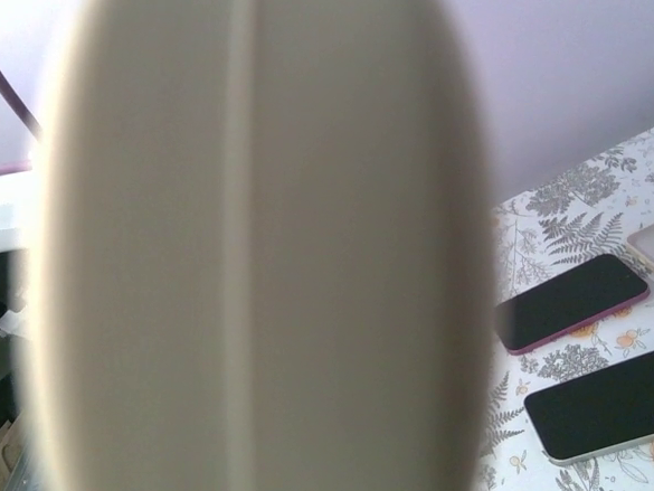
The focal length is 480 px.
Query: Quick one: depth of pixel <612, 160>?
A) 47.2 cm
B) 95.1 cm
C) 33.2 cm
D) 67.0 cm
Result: D
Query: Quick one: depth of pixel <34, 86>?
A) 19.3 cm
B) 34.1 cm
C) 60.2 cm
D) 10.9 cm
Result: C
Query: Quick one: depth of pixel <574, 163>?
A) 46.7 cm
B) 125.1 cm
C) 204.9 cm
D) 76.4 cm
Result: D
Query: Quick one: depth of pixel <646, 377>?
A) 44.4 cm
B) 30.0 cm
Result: A
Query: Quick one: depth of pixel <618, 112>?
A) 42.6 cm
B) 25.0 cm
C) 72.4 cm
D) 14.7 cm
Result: C
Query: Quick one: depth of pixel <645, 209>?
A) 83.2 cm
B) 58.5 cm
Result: B
